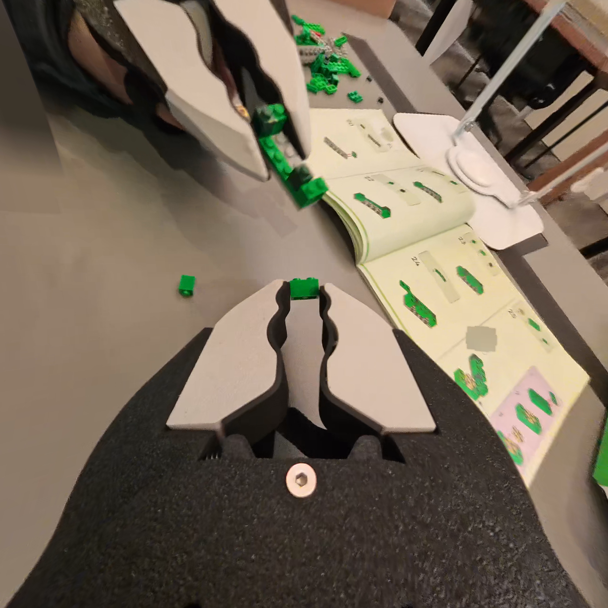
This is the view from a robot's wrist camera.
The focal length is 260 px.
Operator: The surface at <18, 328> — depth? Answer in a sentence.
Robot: Judging by eye, the surface at <18, 328> is 12 cm from the camera.
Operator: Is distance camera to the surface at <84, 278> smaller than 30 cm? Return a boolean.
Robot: True
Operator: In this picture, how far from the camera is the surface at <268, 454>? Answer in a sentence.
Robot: From the viewpoint of this photo, the surface at <268, 454> is 14 cm away.
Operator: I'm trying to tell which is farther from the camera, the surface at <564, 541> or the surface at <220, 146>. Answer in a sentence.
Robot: Looking at the surface at <564, 541> and the surface at <220, 146>, the one further back is the surface at <564, 541>.
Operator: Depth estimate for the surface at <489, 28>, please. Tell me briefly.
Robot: The scene depth at the surface at <489, 28> is 153 cm.
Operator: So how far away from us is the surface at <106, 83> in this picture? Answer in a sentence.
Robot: From the lens, the surface at <106, 83> is about 17 cm away.
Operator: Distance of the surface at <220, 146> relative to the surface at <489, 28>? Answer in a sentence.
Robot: The actual distance between the surface at <489, 28> and the surface at <220, 146> is close to 240 cm.
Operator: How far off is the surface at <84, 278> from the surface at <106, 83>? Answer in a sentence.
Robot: The surface at <84, 278> lies at a distance from the surface at <106, 83> of about 13 cm.
